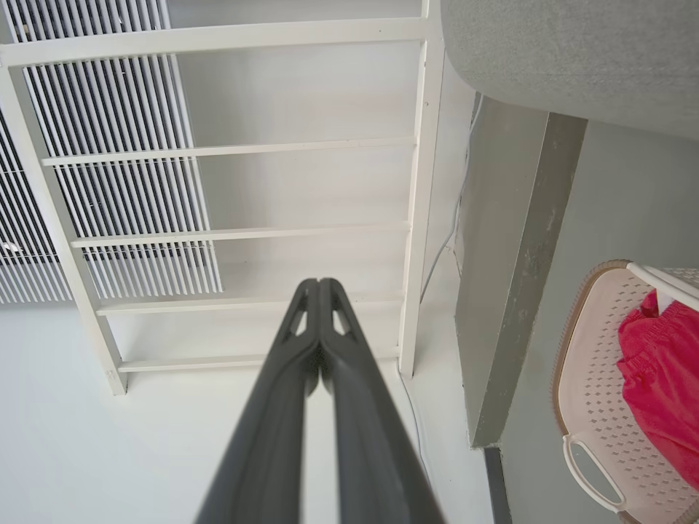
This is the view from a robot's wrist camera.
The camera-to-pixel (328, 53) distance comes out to 889 mm.
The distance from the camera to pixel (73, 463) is 877 mm.
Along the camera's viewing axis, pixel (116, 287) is 890 mm out.
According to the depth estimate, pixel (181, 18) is 801 mm from the camera.
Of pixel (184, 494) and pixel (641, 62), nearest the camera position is pixel (641, 62).
